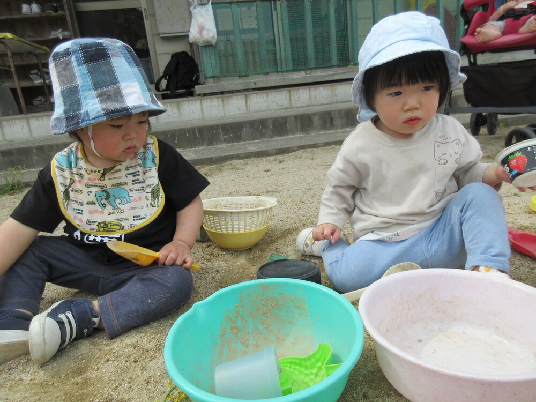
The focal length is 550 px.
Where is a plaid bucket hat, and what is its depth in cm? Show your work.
Pixel: (97, 83)
Endpoints: (52, 82), (149, 86)
Size in pixels = √((149 − 52)² + (86 − 82)²) = 97 px
True size ≈ 18.2 cm
Depth = focal length × true size ÷ size in pixels = 550 × 18.2 ÷ 97 = 103.2 cm
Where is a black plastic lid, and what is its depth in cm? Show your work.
Pixel: (291, 270)
Endpoints: (258, 269), (319, 270)
Size in pixels = √((319 − 258)² + (270 − 269)²) = 61 px
True size ≈ 12.1 cm
Depth = focal length × true size ÷ size in pixels = 550 × 12.1 ÷ 61 = 109.1 cm
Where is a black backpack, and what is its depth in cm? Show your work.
Pixel: (179, 75)
Endpoints: (169, 96), (191, 56)
Size in pixels = √((191 − 169)² + (96 − 56)²) = 46 px
True size ≈ 28.6 cm
Depth = focal length × true size ÷ size in pixels = 550 × 28.6 ÷ 46 = 342.0 cm
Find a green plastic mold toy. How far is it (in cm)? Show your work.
Pixel: (306, 370)
Endpoints: (280, 383), (332, 356)
Size in pixels = √((332 − 280)² + (383 − 356)²) = 59 px
True size ≈ 8.8 cm
Depth = focal length × true size ÷ size in pixels = 550 × 8.8 ÷ 59 = 82.0 cm
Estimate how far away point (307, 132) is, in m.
2.829
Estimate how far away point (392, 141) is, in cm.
107.3
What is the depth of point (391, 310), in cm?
88.5
